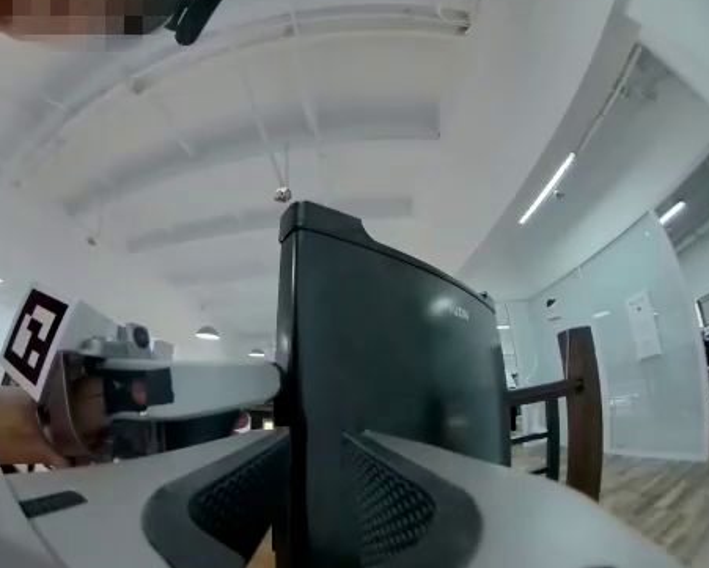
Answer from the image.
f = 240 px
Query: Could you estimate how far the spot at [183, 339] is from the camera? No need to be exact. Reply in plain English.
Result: Along the camera's viewing axis, the spot at [183, 339] is 567 cm out.
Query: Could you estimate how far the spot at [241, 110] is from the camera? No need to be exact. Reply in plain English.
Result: Along the camera's viewing axis, the spot at [241, 110] is 209 cm out.
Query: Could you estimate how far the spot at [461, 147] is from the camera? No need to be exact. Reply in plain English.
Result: Along the camera's viewing axis, the spot at [461, 147] is 209 cm out.
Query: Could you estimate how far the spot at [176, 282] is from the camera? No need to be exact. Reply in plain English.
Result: Along the camera's viewing axis, the spot at [176, 282] is 493 cm out.
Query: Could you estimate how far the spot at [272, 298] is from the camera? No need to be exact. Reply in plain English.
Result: Along the camera's viewing axis, the spot at [272, 298] is 606 cm out.
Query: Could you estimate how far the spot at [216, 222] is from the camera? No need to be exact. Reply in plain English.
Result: Along the camera's viewing axis, the spot at [216, 222] is 370 cm out.
